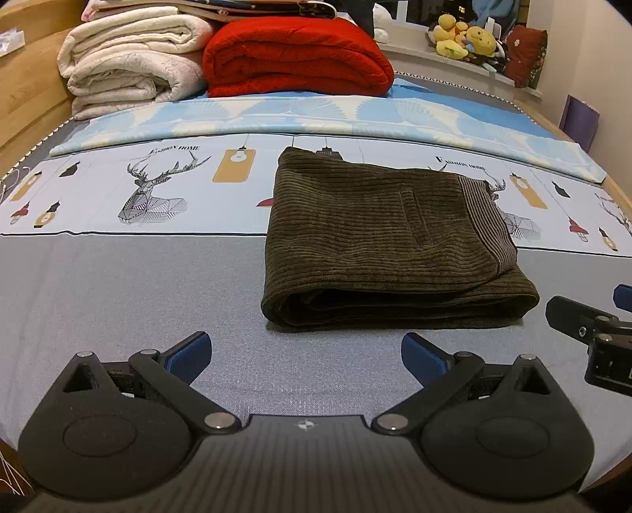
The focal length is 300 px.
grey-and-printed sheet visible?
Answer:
Yes.
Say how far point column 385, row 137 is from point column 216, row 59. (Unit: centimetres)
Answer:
54.3
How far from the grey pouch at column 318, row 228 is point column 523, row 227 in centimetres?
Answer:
Can't see any grey pouch.
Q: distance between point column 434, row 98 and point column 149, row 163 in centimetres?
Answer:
92.9
